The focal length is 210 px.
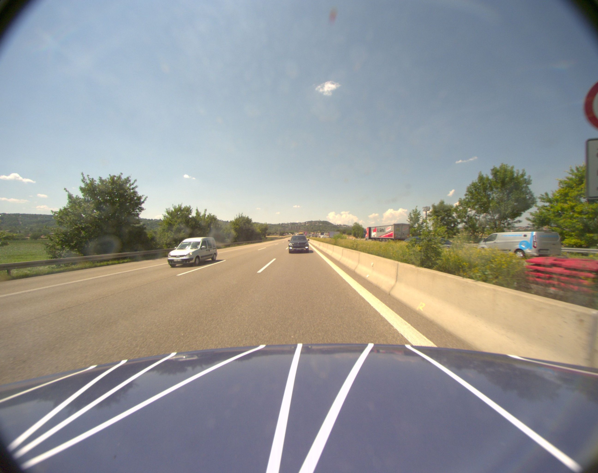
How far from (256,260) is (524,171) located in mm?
32397

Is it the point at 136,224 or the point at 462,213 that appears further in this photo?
the point at 462,213

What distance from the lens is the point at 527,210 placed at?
26359 mm

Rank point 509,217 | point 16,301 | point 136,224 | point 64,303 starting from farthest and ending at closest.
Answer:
point 509,217 → point 136,224 → point 16,301 → point 64,303

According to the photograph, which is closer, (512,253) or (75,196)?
(512,253)

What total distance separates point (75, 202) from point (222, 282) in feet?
59.1

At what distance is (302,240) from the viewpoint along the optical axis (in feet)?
75.7

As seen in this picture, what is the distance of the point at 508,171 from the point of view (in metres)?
24.3

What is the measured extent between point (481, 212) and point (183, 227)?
147 feet

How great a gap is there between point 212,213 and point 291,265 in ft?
113

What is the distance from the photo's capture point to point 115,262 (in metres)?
18.6

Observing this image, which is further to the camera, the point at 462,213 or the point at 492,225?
the point at 462,213

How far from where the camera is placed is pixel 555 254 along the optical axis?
509 inches

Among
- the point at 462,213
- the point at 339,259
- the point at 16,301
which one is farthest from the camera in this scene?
the point at 462,213

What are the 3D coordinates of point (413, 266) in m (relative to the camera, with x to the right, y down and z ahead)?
(3.43, 0.84, 6.36)

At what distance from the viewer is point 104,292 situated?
728 centimetres

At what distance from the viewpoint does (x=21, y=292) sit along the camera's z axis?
25.2 ft

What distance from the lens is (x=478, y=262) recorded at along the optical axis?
441 centimetres

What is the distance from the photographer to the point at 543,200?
70.9 feet

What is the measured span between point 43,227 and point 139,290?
14667 mm

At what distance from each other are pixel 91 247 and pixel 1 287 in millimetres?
8058

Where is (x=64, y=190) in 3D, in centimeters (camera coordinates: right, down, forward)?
(-1907, -391, 1698)

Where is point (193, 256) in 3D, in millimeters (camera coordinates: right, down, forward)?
(-6337, 1021, 12463)
